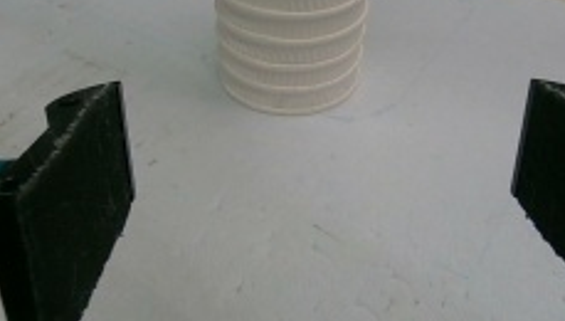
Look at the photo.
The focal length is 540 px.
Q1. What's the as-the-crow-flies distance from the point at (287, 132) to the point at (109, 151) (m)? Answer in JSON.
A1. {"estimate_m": 0.174}

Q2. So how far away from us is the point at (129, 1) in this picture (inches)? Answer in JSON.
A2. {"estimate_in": 14.3}

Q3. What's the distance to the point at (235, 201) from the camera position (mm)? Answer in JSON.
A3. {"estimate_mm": 239}

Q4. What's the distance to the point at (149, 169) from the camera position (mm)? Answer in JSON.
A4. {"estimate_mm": 252}

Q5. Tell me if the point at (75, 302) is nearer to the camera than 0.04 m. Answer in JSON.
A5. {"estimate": false}

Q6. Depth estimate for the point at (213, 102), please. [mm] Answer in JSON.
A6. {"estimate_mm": 288}

